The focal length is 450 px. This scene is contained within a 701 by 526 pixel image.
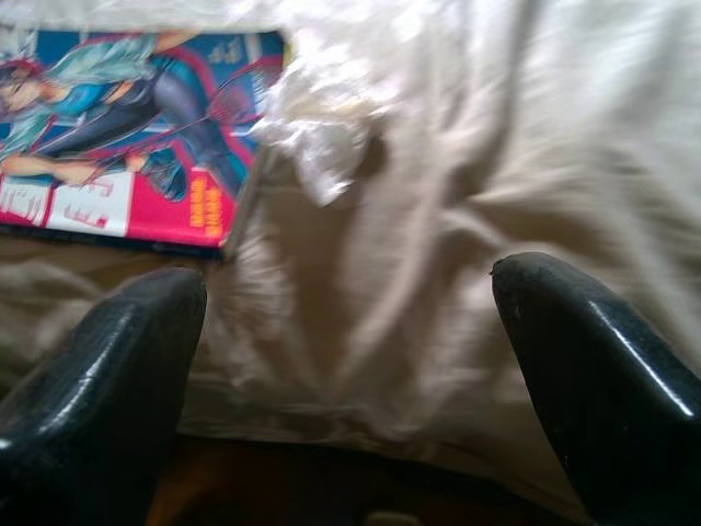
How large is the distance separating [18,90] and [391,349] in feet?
0.913

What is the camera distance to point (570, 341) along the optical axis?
7.2cm

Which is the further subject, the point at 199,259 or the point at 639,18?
the point at 639,18

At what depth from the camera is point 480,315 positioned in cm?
20.6

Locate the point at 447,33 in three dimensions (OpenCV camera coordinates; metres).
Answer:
(0.064, -0.150, 0.286)

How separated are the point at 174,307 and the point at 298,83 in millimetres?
206

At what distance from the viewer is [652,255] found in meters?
0.206

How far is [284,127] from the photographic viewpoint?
0.783ft

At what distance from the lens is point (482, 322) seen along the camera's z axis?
20.5 centimetres

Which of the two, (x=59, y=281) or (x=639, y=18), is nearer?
(x=59, y=281)

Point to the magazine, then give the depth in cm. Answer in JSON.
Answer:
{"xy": [121, 143], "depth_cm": 24.6}

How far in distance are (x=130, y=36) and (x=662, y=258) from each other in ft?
1.091

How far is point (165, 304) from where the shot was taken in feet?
0.251

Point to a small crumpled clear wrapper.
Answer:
(329, 132)

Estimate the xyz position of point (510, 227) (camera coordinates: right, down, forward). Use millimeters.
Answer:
(78, -17, 214)

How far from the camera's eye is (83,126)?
255 mm

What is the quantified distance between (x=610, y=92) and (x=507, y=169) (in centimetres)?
8.9

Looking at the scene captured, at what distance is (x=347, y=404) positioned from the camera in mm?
221

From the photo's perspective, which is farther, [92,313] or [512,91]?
[512,91]
